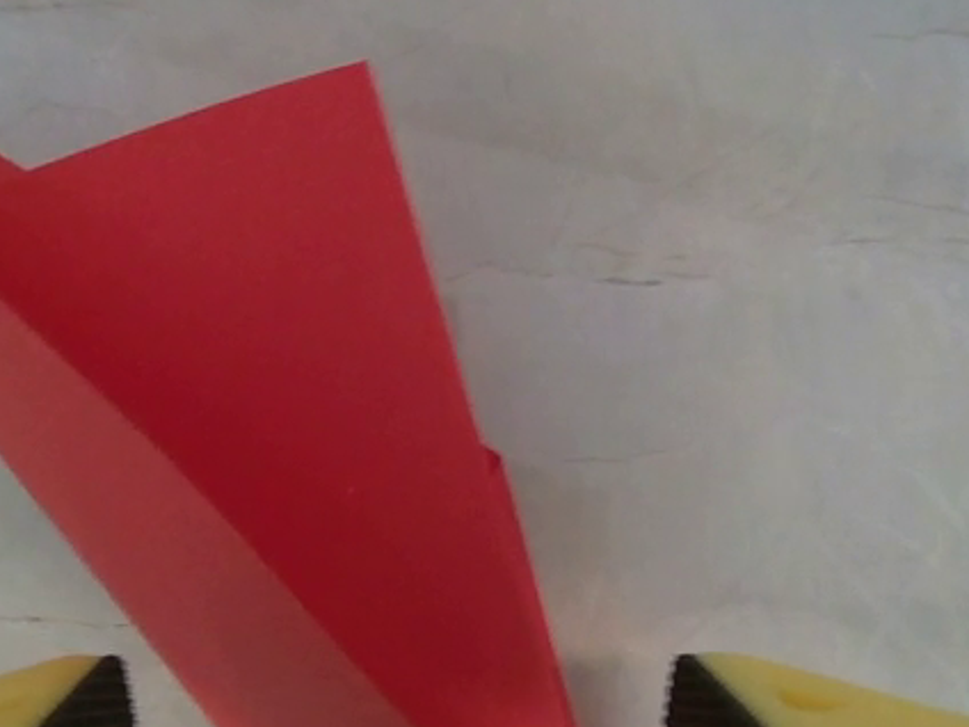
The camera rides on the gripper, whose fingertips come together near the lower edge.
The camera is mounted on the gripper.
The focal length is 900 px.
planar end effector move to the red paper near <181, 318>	Left 1.2 inches, up 0.9 inches.
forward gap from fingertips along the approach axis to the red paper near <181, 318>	1.9 inches.
